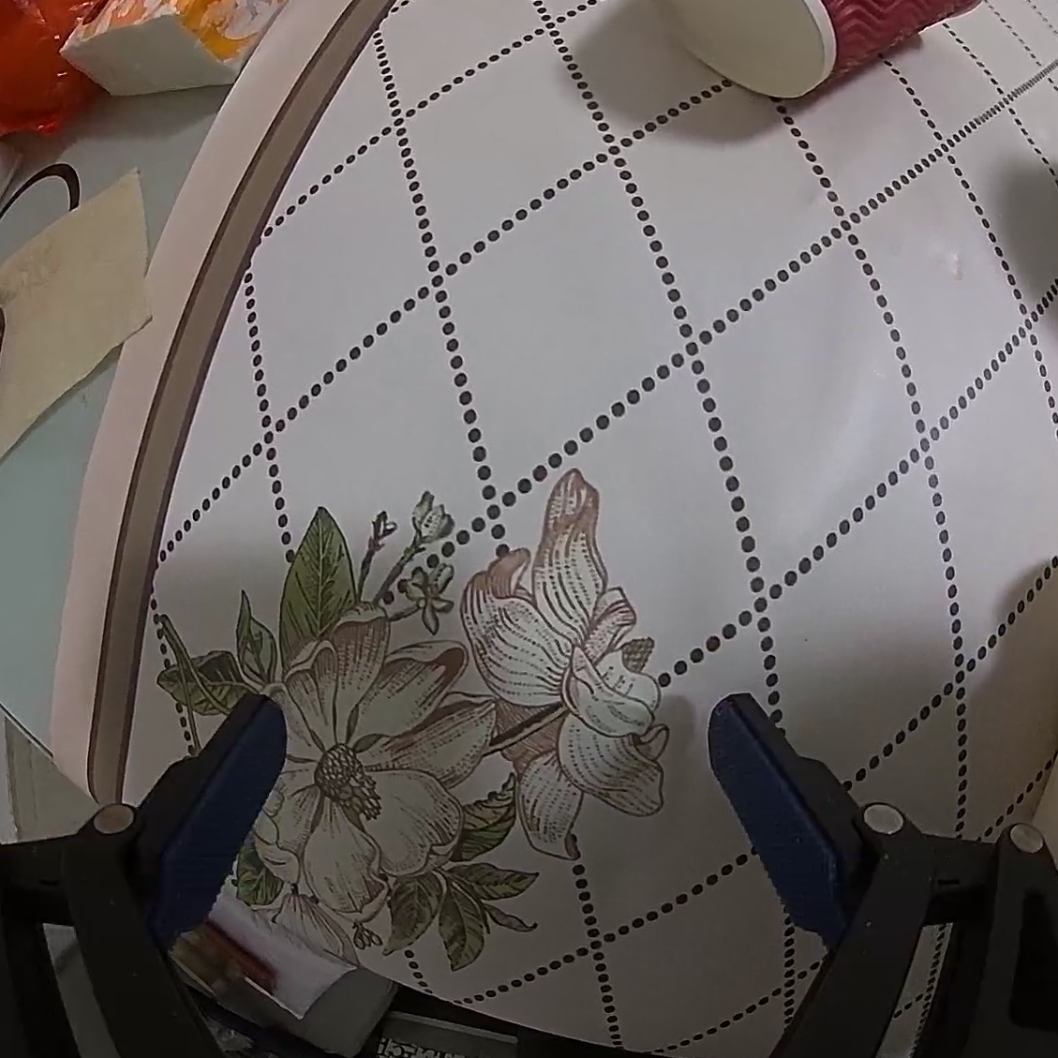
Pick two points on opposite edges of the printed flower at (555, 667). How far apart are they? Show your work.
Real size ~ 4.0 cm
Edge pixels: (490, 687), (648, 641)
Size in pixels = sqrt((648 - 490)**2 + (687 - 641)**2) = 165 px
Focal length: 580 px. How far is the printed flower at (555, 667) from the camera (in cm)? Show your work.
Depth = focal length * real size / size in pixels = 580 * 4.0 / 165 = 14.1 cm
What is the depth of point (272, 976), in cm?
44.6
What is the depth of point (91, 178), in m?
0.177
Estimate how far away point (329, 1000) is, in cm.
45.9
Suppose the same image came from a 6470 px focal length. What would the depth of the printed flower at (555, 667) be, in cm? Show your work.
Depth = focal length * real size / size in pixels = 6470 * 4.0 / 165 = 156.8 cm
